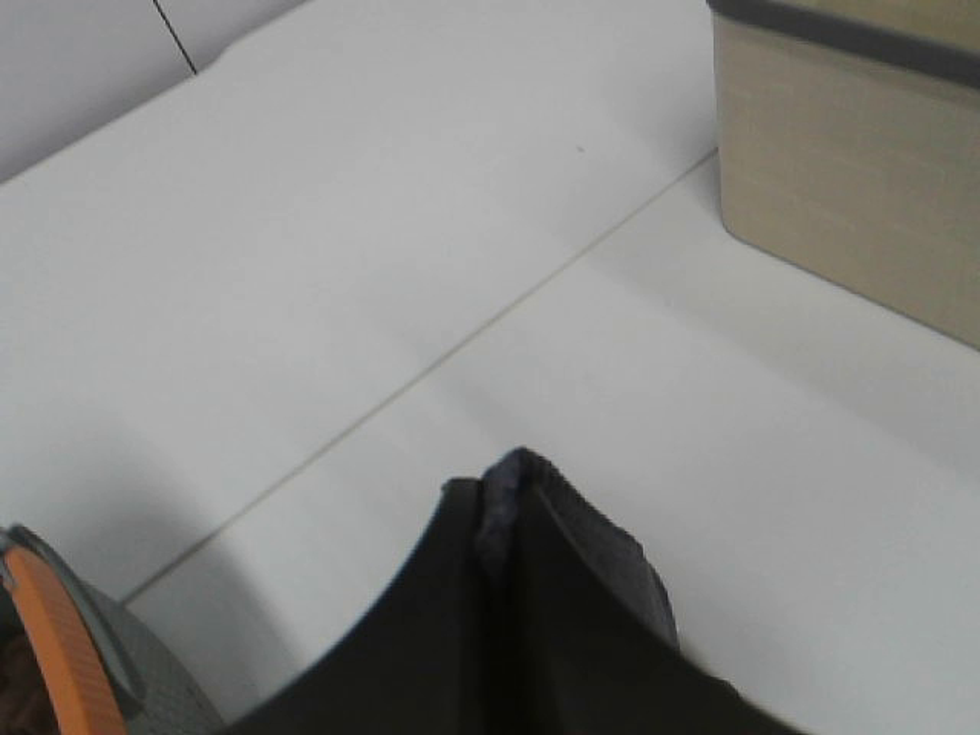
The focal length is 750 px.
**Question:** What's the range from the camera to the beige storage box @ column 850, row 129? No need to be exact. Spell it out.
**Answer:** forty-three centimetres

